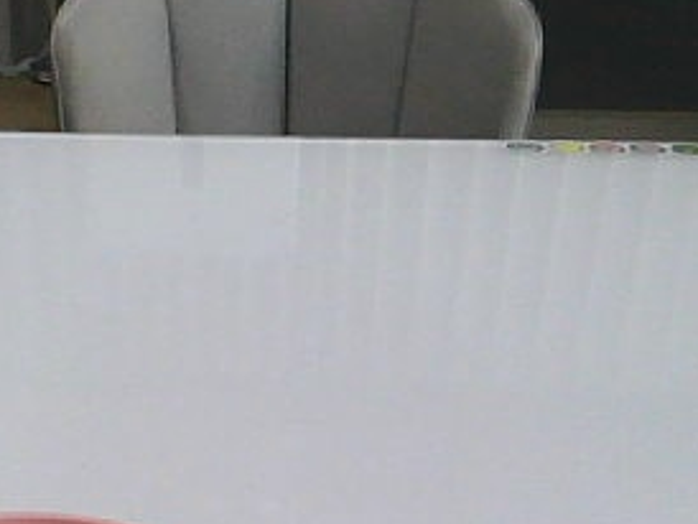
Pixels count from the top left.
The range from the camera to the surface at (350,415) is 0.537m.
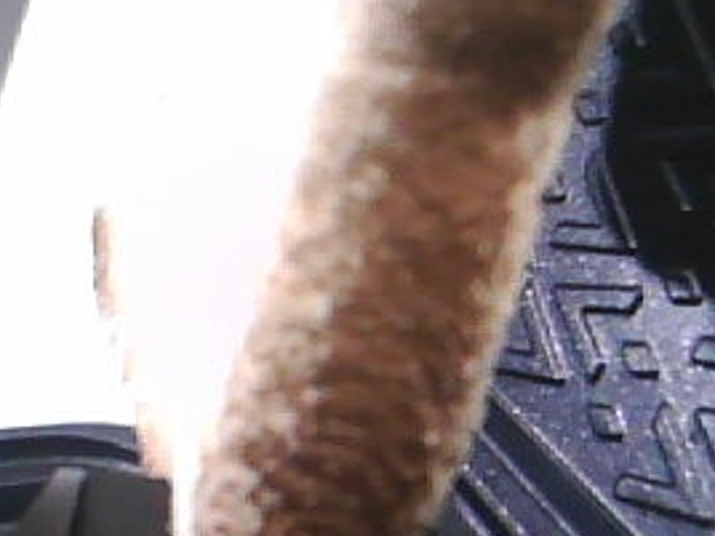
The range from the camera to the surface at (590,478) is 0.207m.
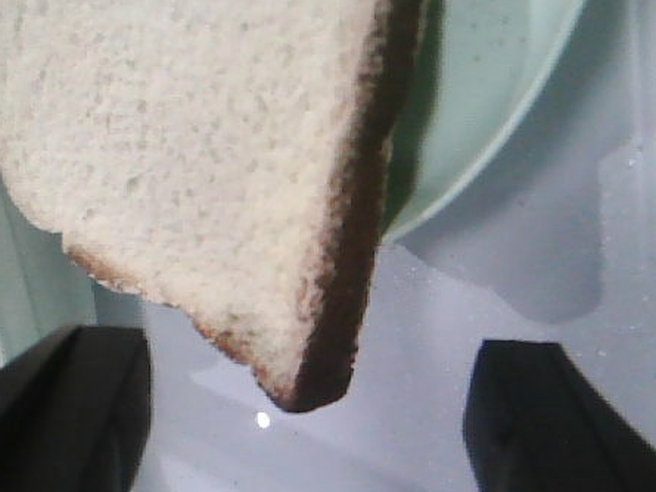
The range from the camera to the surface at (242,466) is 0.268m.
